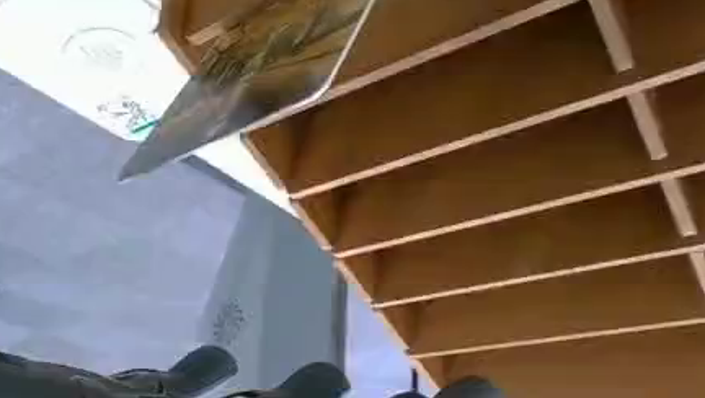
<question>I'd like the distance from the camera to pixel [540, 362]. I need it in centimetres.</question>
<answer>26.5 centimetres</answer>
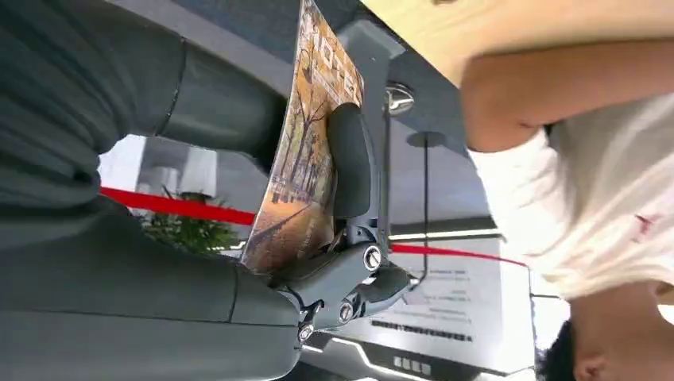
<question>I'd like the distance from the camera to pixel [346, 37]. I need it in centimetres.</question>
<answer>142.6 centimetres</answer>
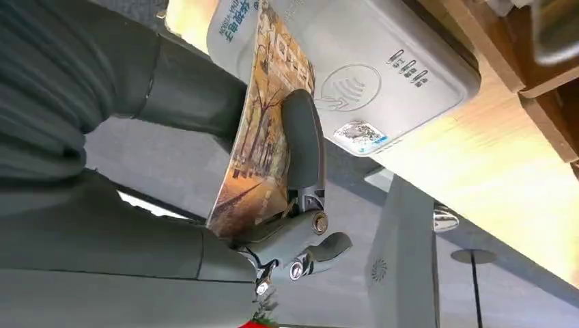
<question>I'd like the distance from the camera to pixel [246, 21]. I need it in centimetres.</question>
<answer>14.2 centimetres</answer>
